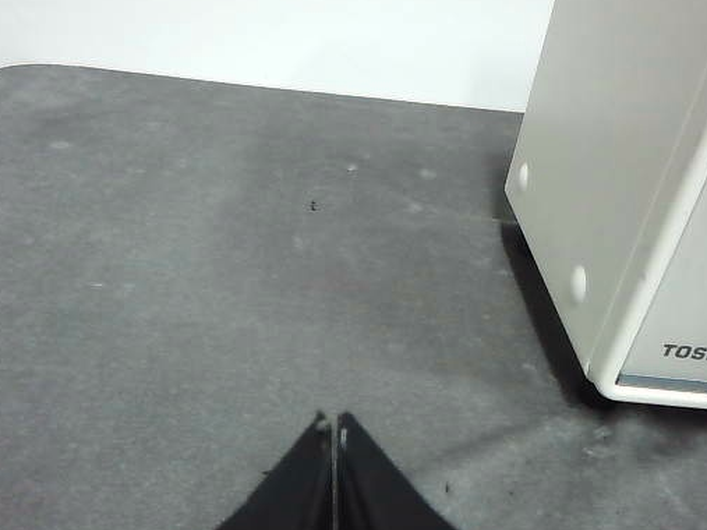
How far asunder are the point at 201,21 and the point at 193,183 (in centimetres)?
26.7

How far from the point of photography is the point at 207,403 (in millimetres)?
284

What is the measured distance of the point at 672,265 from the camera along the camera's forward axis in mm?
243

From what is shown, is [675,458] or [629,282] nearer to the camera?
[629,282]

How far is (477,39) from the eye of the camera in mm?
673

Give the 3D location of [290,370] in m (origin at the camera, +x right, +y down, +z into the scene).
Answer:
(-0.031, 0.052, 0.309)

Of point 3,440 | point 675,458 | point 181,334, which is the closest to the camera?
point 3,440

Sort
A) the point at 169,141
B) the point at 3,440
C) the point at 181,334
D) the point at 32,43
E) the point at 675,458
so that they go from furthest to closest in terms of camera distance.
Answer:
the point at 32,43, the point at 169,141, the point at 181,334, the point at 675,458, the point at 3,440

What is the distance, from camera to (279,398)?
29.2 cm

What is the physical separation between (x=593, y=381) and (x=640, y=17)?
154mm

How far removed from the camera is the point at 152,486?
0.243 meters

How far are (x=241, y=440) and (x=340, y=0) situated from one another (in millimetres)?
515

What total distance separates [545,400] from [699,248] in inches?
4.20

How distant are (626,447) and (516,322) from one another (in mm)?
95

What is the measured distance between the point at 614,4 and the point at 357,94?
42.9 cm

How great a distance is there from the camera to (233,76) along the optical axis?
0.691 m

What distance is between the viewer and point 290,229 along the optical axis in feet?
1.412

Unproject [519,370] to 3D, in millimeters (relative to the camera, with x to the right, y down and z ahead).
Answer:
(86, 54, 329)

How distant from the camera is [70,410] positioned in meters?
0.271

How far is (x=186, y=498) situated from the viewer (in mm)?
240

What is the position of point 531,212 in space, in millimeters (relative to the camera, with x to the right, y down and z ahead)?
(107, -31, 386)

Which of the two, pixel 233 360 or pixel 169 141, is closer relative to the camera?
pixel 233 360

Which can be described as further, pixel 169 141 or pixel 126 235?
pixel 169 141
